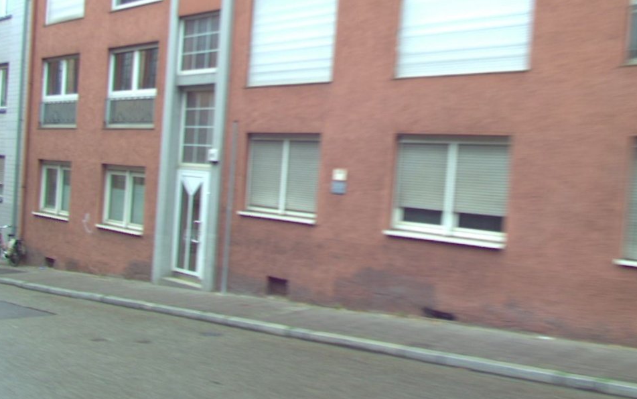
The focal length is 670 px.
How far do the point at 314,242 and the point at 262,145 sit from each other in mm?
2293

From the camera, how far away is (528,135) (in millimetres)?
8741

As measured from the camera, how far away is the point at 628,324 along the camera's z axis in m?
7.77

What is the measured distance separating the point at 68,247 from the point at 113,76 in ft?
14.4

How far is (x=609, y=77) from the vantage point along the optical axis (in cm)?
800

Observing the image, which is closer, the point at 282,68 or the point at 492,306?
the point at 492,306

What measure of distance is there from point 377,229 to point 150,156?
6534mm

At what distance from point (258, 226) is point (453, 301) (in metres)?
4.32

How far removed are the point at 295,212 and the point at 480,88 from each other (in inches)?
164

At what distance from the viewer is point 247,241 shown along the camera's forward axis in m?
12.5

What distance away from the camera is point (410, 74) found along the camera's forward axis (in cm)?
1012

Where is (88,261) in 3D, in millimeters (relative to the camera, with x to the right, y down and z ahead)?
(-5623, 1463, 16566)

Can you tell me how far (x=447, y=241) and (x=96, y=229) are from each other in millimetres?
9906

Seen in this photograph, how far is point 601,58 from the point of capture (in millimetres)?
8014

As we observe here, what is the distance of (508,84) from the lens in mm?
8916

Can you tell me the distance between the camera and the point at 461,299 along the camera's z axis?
9.33 m

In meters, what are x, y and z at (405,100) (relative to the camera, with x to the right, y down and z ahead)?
(1.32, -1.45, 10.06)

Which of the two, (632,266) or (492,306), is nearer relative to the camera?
(632,266)

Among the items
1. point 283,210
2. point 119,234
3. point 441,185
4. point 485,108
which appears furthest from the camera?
point 119,234

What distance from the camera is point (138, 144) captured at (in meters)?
15.1

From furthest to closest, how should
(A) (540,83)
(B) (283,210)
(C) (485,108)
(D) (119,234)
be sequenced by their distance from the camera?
(D) (119,234)
(B) (283,210)
(C) (485,108)
(A) (540,83)

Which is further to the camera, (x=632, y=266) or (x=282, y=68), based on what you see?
(x=282, y=68)

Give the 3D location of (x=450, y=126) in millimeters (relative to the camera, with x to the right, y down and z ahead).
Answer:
(1898, -1017, 9523)
